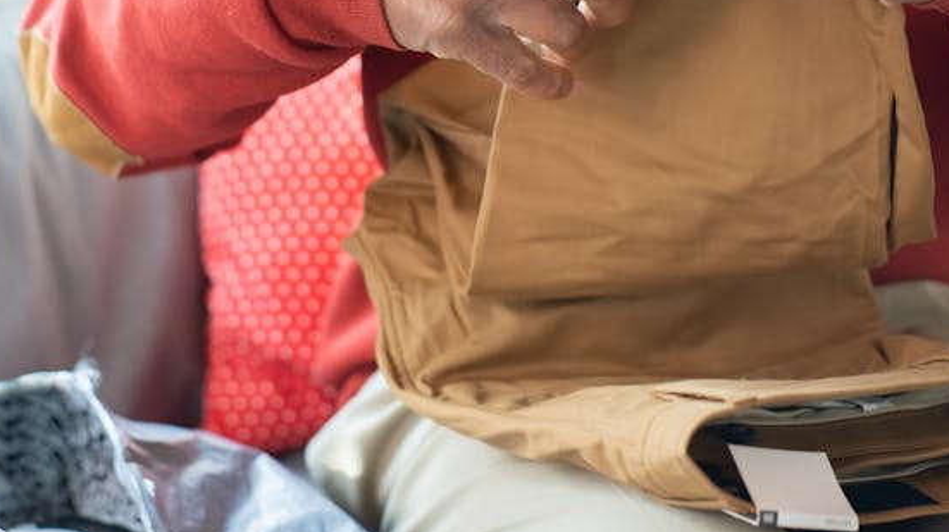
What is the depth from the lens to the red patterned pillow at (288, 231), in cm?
115.9
